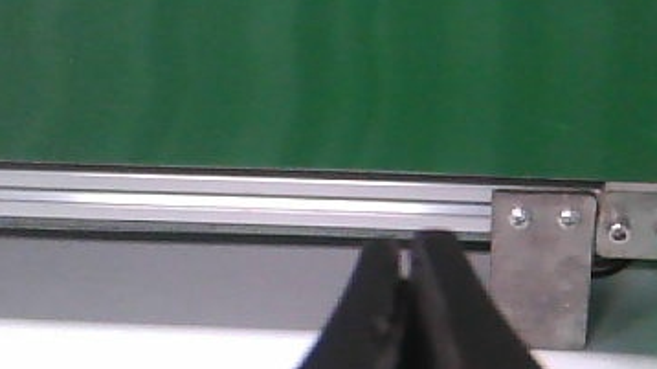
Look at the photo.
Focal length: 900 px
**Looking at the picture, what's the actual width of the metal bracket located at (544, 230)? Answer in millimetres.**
33

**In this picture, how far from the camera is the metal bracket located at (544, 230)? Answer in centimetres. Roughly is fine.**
29

